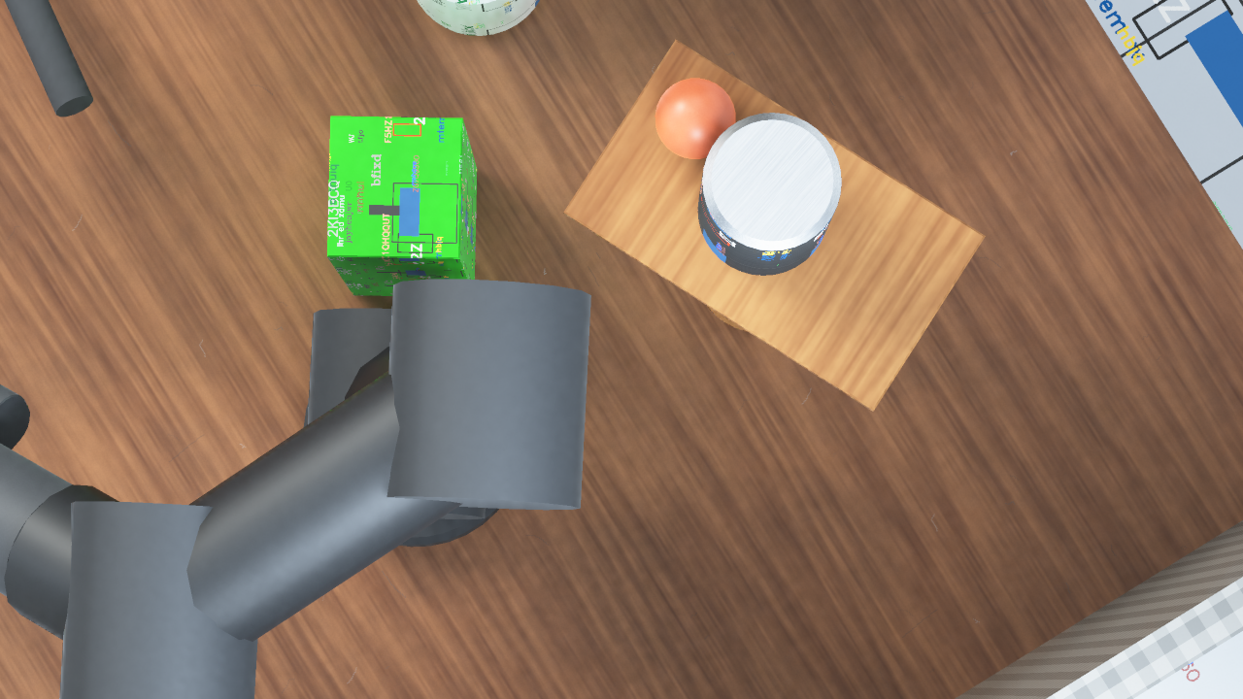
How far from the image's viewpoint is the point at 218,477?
2.181m

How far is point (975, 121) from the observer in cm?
219.8

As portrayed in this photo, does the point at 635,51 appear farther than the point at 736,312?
Yes

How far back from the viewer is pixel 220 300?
2189 millimetres

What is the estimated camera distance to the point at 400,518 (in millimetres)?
1830

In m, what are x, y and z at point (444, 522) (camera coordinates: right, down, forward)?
(-0.097, 0.094, 2.144)

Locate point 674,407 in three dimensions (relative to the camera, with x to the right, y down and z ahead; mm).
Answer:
(29, 32, 2184)

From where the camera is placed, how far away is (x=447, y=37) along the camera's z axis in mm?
2202

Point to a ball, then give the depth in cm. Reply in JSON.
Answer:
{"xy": [693, 116], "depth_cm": 194.8}

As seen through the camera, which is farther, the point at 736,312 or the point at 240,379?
the point at 240,379

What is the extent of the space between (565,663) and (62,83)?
42.0 cm

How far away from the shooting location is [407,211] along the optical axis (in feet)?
6.541

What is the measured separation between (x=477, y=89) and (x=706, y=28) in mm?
133

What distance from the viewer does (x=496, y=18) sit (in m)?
2.152

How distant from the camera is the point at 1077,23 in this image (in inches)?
86.73

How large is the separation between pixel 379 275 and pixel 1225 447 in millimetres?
484

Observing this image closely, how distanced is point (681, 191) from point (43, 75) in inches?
14.95
